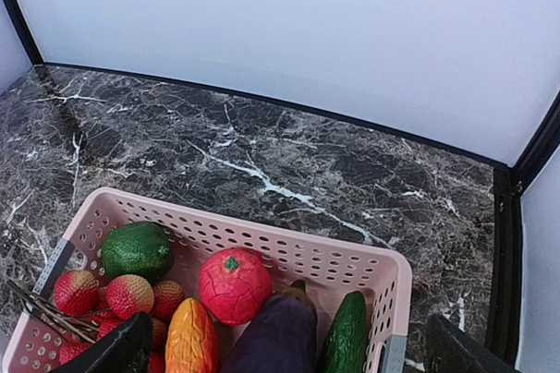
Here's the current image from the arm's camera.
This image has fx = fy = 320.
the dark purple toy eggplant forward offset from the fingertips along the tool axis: 5.5 cm
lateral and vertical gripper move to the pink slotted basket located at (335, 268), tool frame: 3.9 cm to the right, 9.0 cm down
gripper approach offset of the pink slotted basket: 13.3 cm
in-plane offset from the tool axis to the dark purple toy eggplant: 1.2 cm to the left, 11.2 cm down
